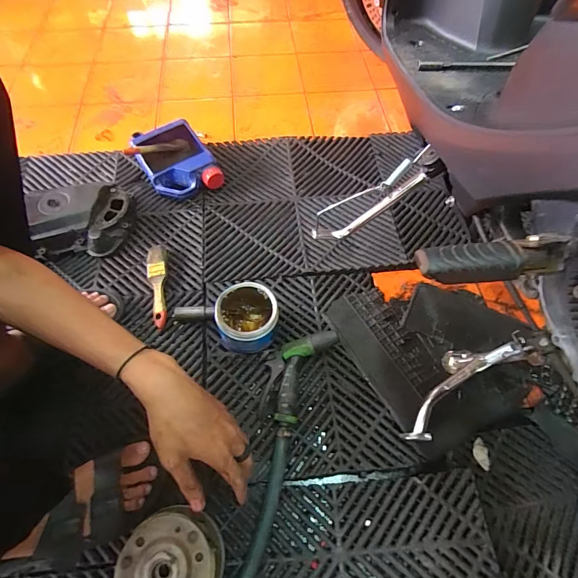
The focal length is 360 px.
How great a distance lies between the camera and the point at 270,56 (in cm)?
107.4

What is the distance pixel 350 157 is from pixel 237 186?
0.933ft

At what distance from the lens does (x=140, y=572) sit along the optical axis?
16.36 inches

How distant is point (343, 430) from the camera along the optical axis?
56.5 centimetres

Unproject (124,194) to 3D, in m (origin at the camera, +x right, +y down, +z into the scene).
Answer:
(-0.340, -0.195, 0.743)

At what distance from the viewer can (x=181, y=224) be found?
75.8 cm

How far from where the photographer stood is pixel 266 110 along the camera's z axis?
37.34 inches

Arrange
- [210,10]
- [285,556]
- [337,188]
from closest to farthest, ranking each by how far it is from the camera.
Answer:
[285,556] < [337,188] < [210,10]

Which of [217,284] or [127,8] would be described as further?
[127,8]

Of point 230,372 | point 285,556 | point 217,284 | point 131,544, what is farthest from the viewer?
point 217,284

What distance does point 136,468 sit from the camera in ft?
1.678

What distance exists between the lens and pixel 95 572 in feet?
1.544

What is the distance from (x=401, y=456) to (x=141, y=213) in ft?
2.210

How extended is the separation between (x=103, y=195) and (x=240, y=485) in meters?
0.612

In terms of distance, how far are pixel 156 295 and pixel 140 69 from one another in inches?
27.74

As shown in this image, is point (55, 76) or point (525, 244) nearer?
point (525, 244)

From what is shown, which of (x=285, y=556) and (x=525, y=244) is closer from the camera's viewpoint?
(x=525, y=244)

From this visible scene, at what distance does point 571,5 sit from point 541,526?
2.031 ft

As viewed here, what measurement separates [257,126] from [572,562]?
1.013 m

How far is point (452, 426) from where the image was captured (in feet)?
1.835

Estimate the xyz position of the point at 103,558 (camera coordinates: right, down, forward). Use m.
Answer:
(-0.245, 0.357, 0.476)

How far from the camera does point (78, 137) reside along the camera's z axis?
2.947 feet

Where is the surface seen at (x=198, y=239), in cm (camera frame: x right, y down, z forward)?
(-18.4, -10.2, 73.7)
